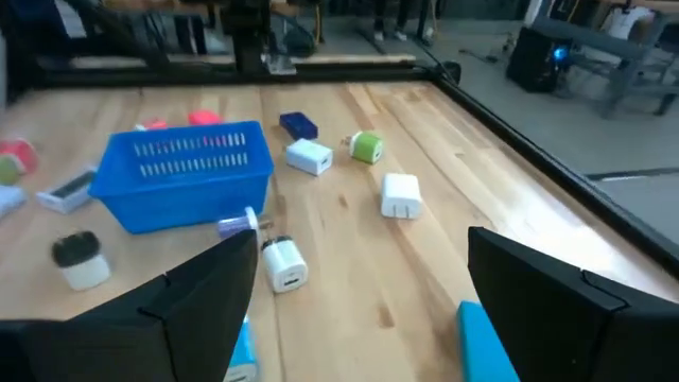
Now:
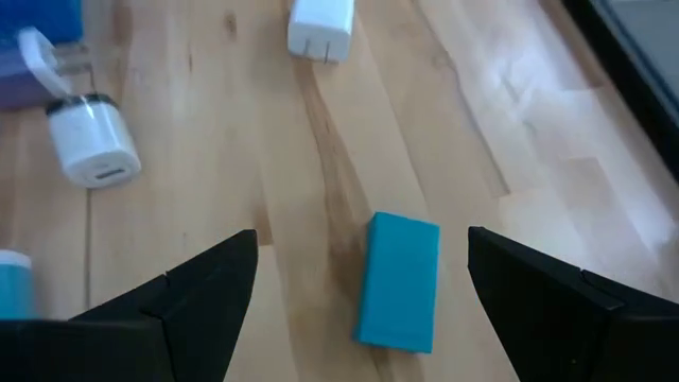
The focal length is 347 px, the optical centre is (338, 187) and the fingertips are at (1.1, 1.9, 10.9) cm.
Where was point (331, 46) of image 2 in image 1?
[409, 209]
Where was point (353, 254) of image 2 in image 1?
[451, 334]
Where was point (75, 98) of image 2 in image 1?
[273, 239]
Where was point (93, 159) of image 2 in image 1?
[290, 269]
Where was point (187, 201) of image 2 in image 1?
[334, 301]
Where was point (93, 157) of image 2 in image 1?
[290, 267]
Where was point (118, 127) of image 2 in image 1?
[299, 253]
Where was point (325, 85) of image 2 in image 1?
[408, 232]
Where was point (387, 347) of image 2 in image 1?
out of view
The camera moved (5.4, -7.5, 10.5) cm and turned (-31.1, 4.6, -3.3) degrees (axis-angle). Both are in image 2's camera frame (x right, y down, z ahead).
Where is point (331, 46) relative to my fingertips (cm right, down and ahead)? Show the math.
Match in image 1: (409, 209)
Lens distortion: small
Corrected for the turn = (409, 209) rotated by (31.1, -4.6, 3.3) degrees = (391, 12)
Disparity in x = 391 − 331 = 60 px
Pixels from centre = 391 − 338 = 53 px
Depth = (focal length × move right − pixels from centre × move ahead) ÷ disparity = (347 × 5.4 − 53 × 10.5) ÷ 60 = (1873.8 − 556.5) ÷ 60 = 1317.3 ÷ 60 = 22.0 cm
Right of the camera = (x − centre x) × depth ÷ focal length = (331 − 338) × 22.0 ÷ 347 = -0.4 cm
Down from the camera = (y − centre y) × depth ÷ focal length = (46 − 187) × 22.0 ÷ 347 = -8.9 cm
From the fingertips = (right, down, depth) − fingertips = (-0.4, -8.9, 22.0) − (1.1, 1.9, 10.9) = (-1.5, -10.8, 11.1) cm
Is that point where the fingertips would close? no
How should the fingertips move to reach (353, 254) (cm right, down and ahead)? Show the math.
Match in image 1: (451, 334)
Lens distortion: small
Corrected for the turn = (451, 334) rotated by (31.1, -4.6, 3.3) degrees = (411, 141)
Disparity in y = 141 − 254 = -113 px
Pixels from centre = 141 − 187 = -46 px
Depth = (focal length × move down − pixels from centre × move ahead) ÷ disparity = (347 × (-7.5) − (-46) × 10.5) ÷ (-113) = (-2602.5 − (-483)) ÷ (-113) = -2119.5 ÷ (-113) = 18.8 cm
Right of the camera = (x − centre x) × depth ÷ focal length = (353 − 338) × 18.8 ÷ 347 = 0.8 cm
Down from the camera = (y − centre y) × depth ÷ focal length = (254 − 187) × 18.8 ÷ 347 = 3.6 cm
From the fingertips = (right, down, depth) − fingertips = (0.8, 3.6, 18.8) − (1.1, 1.9, 10.9) = (-0.3, 1.7, 7.9) cm
Is that point where the fingertips would close? no
